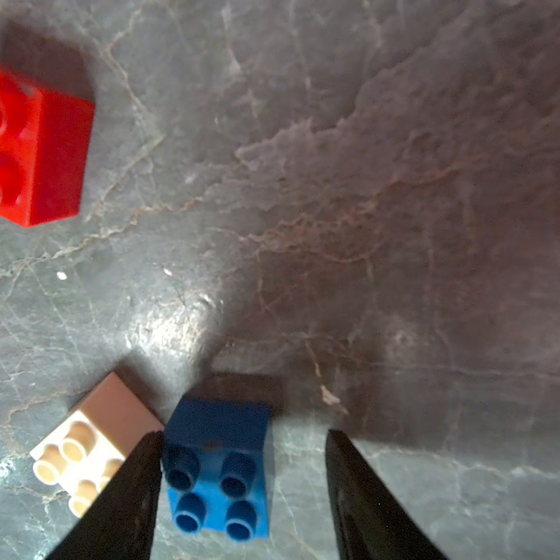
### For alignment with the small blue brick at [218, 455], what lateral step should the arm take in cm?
0.7 left

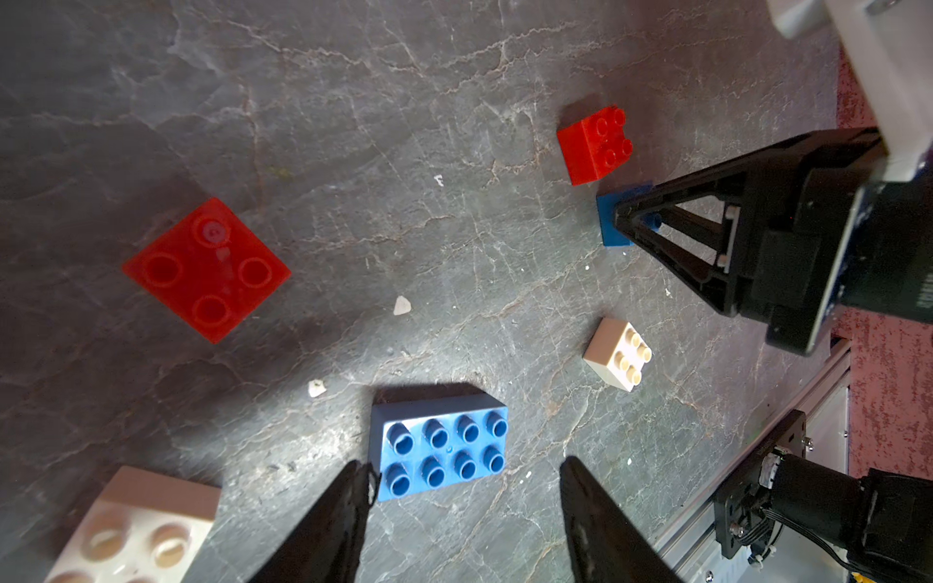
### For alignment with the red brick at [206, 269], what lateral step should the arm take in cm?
7.9 left

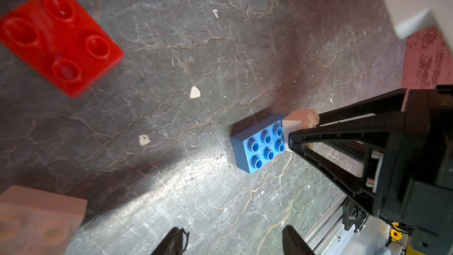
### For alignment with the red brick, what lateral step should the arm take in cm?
7.3 left

